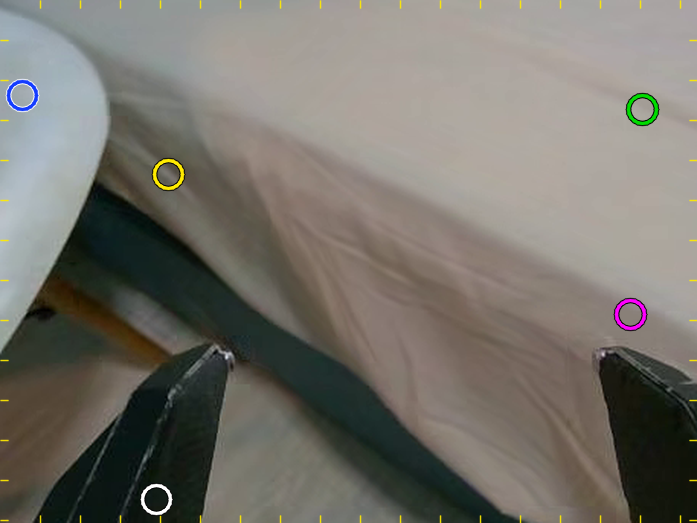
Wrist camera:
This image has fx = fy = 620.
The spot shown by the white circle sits 76 mm from the camera.
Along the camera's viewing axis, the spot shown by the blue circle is 343 mm out.
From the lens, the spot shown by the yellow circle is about 436 mm away.
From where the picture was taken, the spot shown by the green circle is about 350 mm away.
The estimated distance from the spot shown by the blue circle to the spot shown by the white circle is 328 mm.
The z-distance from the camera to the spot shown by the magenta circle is 276 mm.
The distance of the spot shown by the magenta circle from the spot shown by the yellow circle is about 310 mm.
